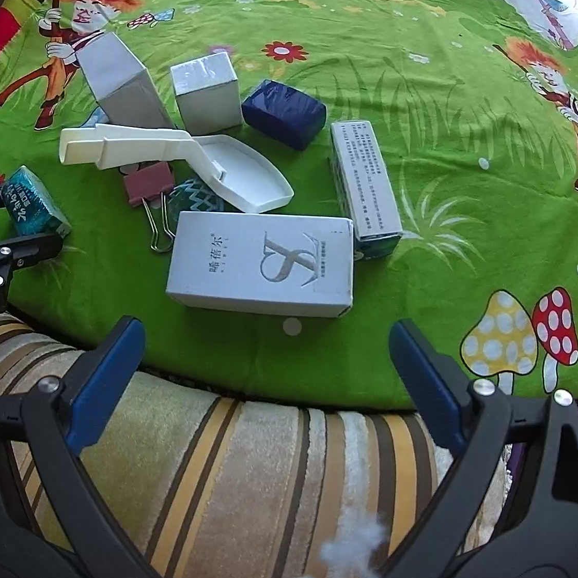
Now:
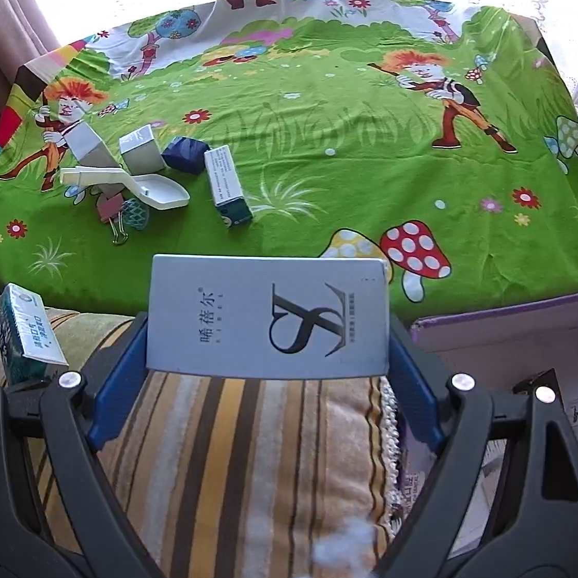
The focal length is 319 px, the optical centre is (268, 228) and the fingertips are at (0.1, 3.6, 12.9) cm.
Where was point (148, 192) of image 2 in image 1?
[224, 175]
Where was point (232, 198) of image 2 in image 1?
[388, 231]
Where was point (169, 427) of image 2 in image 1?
out of view
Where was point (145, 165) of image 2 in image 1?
[213, 118]
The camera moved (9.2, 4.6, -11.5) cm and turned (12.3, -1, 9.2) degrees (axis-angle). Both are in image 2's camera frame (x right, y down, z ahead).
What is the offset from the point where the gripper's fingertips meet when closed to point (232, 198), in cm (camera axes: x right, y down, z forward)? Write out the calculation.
In image 1: (388, 231)
Lens distortion: small
With the camera's turn undone = (388, 231) rotated by (-12.3, 1, -9.2) degrees = (401, 280)
Shift in x = 401 - 232 = 169 px
Pixels from centre = 401 - 268 = 133 px
Depth = (focal length · move right - pixels from centre · move ahead) / shift = (319 · 9.2 - 133 · (-11.5)) / 169 = (2934.8 - (-1529.5)) / 169 = 4464.3 / 169 = 26.4 cm
Right of the camera = (x - centre x) · depth / focal length = (232 - 268) · 26.4 / 319 = -3.0 cm
Down from the camera = (y - centre y) · depth / focal length = (198 - 228) · 26.4 / 319 = -2.5 cm
From the fingertips = (right, down, depth) - fingertips = (-3.0, -2.5, 26.4) - (0.1, 3.6, 12.9) = (-3.1, -6.1, 13.5) cm
If I closed now, would that point be between the fingertips? no
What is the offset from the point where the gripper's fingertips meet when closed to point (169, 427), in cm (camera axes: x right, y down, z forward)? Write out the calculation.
In image 1: out of view, so can't triangulate
Estimated depth ≈ 12.5 cm
Right of the camera ≈ -4.7 cm
Down from the camera ≈ 9.5 cm
From the fingertips = (right, down, depth) - fingertips = (-4.7, 9.5, 12.5) - (0.1, 3.6, 12.9) = (-4.8, 5.9, -0.4) cm
If I closed now, would that point be between the fingertips? no
